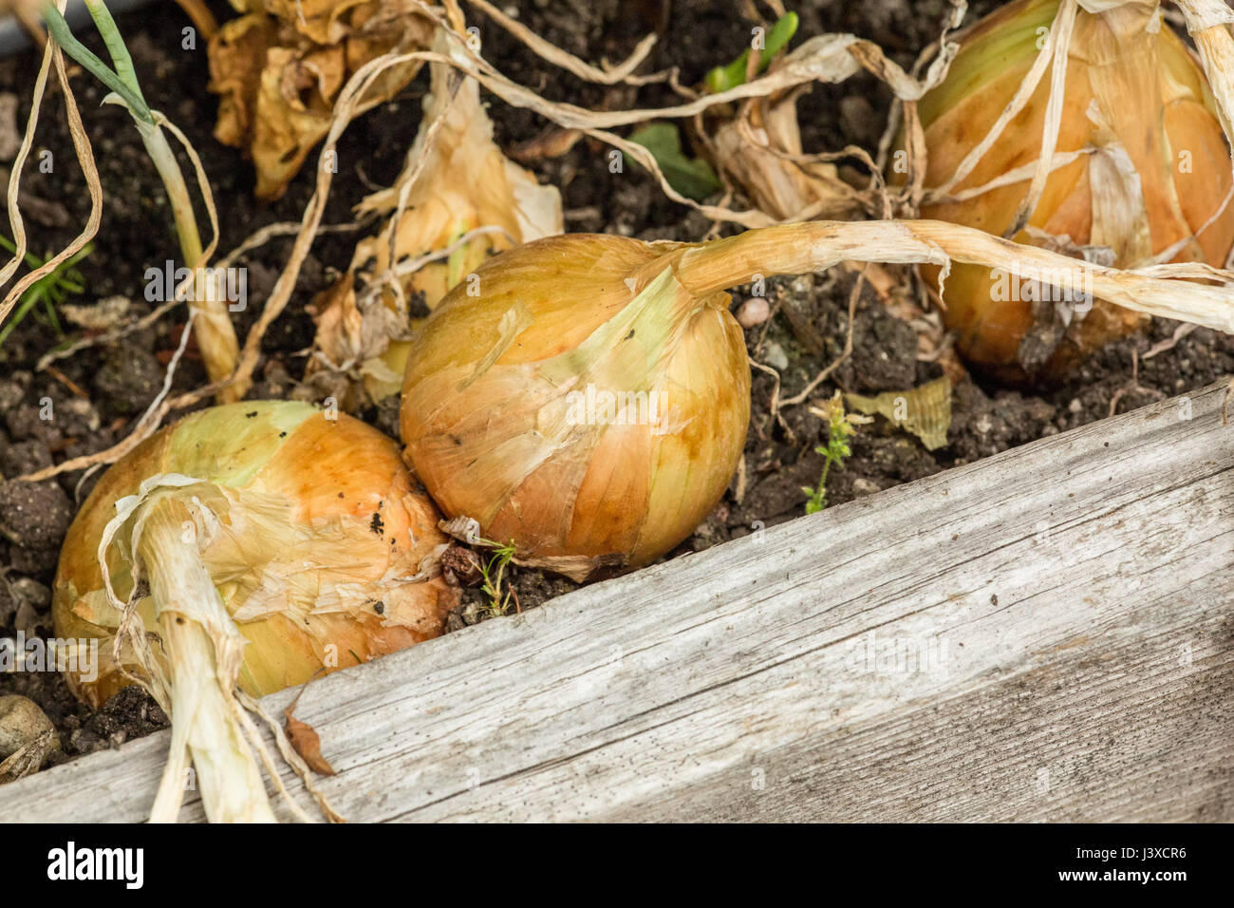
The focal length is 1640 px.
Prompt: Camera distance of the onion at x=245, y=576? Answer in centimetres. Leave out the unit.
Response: 31.9

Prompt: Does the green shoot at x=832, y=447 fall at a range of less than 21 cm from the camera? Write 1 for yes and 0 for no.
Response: 0

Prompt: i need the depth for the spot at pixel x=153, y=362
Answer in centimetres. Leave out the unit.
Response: 40.5

